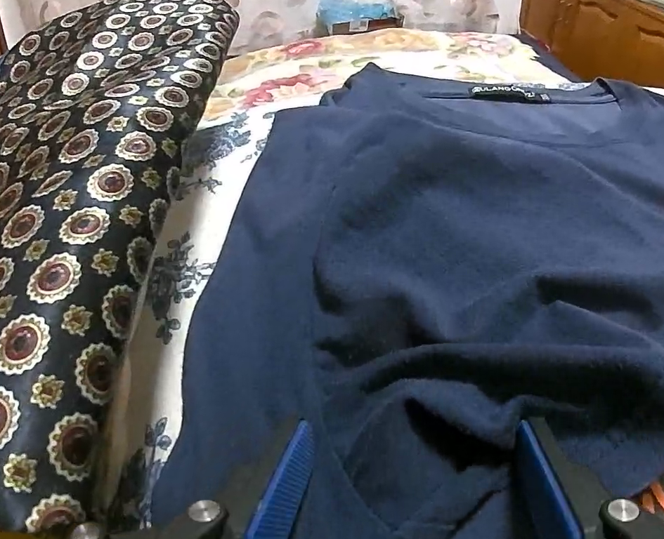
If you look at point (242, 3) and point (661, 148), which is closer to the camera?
point (661, 148)

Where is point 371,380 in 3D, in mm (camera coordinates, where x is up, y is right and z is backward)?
(-32, 11, -122)

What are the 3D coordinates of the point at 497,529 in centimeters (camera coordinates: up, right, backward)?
(-7.1, 4.3, -9.7)

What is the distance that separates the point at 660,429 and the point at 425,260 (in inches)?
3.78

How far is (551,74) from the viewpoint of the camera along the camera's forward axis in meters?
1.029

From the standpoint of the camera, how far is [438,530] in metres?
0.098

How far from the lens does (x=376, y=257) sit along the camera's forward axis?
0.146 meters

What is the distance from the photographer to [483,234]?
0.478 ft

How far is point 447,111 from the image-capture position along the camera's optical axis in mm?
254

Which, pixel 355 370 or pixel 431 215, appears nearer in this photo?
pixel 355 370

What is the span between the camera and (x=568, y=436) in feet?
0.344

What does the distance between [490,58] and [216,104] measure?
0.765m

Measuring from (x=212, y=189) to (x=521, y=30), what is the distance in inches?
90.19

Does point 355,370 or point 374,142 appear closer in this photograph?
point 355,370

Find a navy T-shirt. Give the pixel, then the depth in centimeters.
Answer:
(491, 198), 15.6 centimeters

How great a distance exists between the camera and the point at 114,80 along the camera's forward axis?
182 mm

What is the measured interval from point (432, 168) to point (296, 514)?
0.127m

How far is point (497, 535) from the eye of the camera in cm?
9.6
